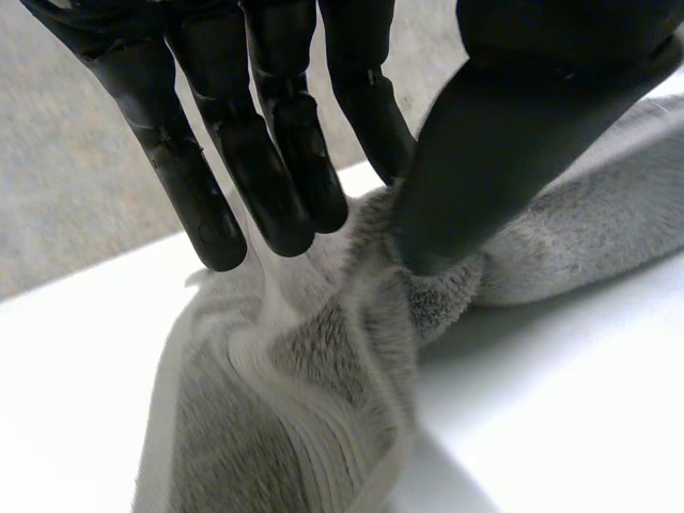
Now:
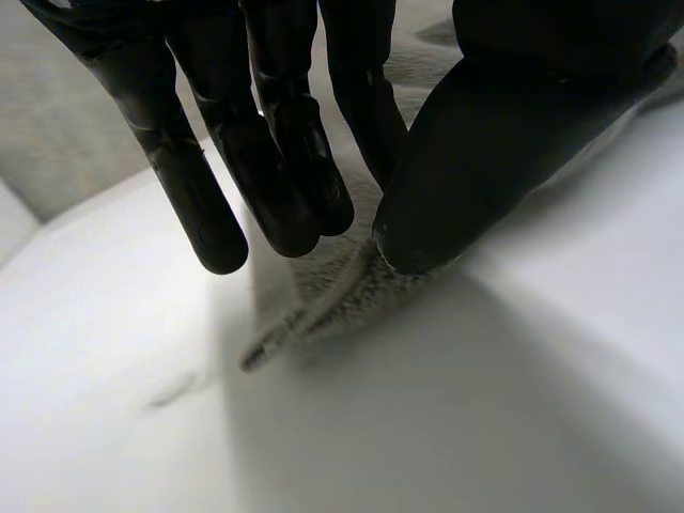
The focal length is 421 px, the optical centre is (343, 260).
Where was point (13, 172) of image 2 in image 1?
out of view
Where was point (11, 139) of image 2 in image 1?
out of view
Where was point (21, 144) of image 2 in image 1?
out of view
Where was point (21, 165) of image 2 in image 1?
out of view
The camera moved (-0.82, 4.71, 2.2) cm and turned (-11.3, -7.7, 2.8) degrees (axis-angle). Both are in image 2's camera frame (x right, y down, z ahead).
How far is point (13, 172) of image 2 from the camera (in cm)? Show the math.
Same point in image 1: out of view, so can't triangulate
Estimated depth ≈ 59.7 cm
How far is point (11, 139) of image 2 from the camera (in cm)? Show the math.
Same point in image 1: out of view, so can't triangulate
Estimated depth ≈ 58.0 cm
